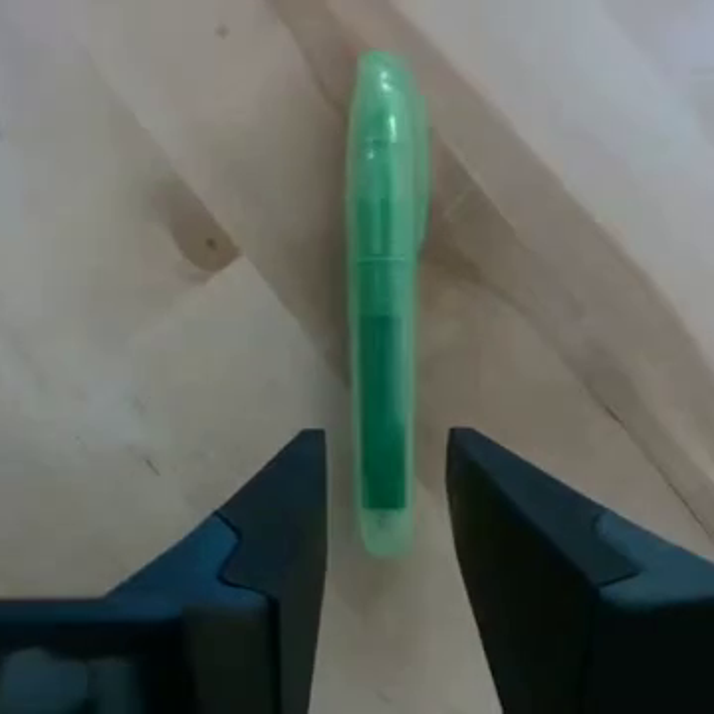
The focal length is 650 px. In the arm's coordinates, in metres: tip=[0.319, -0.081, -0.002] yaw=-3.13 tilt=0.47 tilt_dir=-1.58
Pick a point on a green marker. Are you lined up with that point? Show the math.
Green marker: pixel (379, 298)
Going straight down, the gripper lands at: (395, 459)
Offset right in the picture ≈ -0.004 m
Offset up in the picture ≈ 0.029 m
Picture right, in the arm's axes = (cos(yaw), sin(yaw)) = (cos(-3.13), sin(-3.13)) = (-1.000, -0.012)
Picture up, in the arm's axes = (-sin(yaw), cos(yaw)) = (0.012, -1.000)
Move = offset right × picture right + offset up × picture up = -0.004 × (-1.000, -0.012) + 0.029 × (0.012, -1.000) = (0.004, -0.029) m
Target = tip + move = (0.319, -0.081) + (0.004, -0.029) = (0.323, -0.110) m
Distance to move = √(0.004² + (-0.029)²) = 0.029 m
Lined up (within 0.02 m)? 0.029 ≥ 0.02, so no
